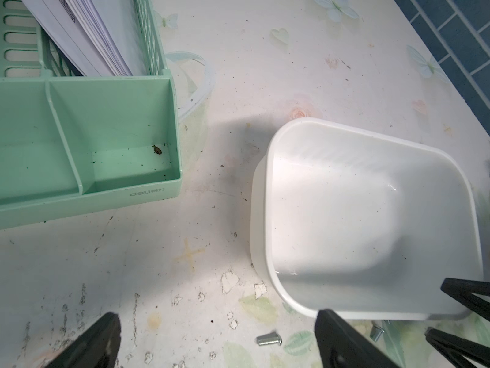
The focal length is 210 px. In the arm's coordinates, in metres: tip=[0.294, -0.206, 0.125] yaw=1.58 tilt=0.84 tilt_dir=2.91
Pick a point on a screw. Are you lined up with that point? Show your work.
Screw: at (269, 339)
Going straight down, the gripper lands at: (188, 292)
Error right in the image ≈ 0.084 m
Error up in the image ≈ -0.043 m
Image right, in the arm's axes = (cos(yaw), sin(yaw)) = (cos(1.58), sin(1.58)) = (-0.009, 1.000)
Image up, in the arm's axes = (-sin(yaw), cos(yaw)) = (-1.000, -0.009)
Move = error right · image right + error up · image up = 0.084 · (-0.009, 1.000) + (-0.043) · (-1.000, -0.009) = (0.042, 0.084) m
New position = tip + move = (0.294, -0.206) + (0.042, 0.084) = (0.336, -0.122) m
Distance to move = √(0.042² + 0.084²) = 0.094 m
Lined up (within 0.02 m)? 0.094 ≥ 0.02, so no
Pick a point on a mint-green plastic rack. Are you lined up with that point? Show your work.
Mint-green plastic rack: at (42, 150)
Going straight down, the gripper lands at: (188, 292)
Error right in the image ≈ -0.139 m
Error up in the image ≈ 0.114 m
Image right, in the arm's axes = (cos(yaw), sin(yaw)) = (cos(1.58), sin(1.58)) = (-0.009, 1.000)
Image up, in the arm's axes = (-sin(yaw), cos(yaw)) = (-1.000, -0.009)
Move = error right · image right + error up · image up = -0.139 · (-0.009, 1.000) + 0.114 · (-1.000, -0.009) = (-0.113, -0.140) m
New position = tip + move = (0.294, -0.206) + (-0.113, -0.140) = (0.181, -0.346) m
Distance to move = √((-0.113)² + (-0.140)²) = 0.180 m
Lined up (within 0.02 m)? 0.180 ≥ 0.02, so no
